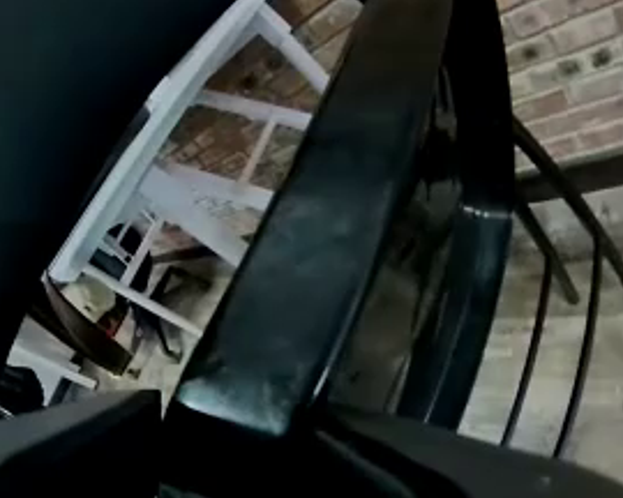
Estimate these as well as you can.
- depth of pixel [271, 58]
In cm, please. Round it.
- 67 cm
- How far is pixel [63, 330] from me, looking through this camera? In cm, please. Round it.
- 32 cm
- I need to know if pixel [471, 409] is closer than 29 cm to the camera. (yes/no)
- no
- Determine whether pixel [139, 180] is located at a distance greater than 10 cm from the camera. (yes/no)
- yes
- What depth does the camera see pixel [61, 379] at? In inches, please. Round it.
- 73 in
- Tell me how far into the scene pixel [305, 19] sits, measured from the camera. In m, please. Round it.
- 0.58 m
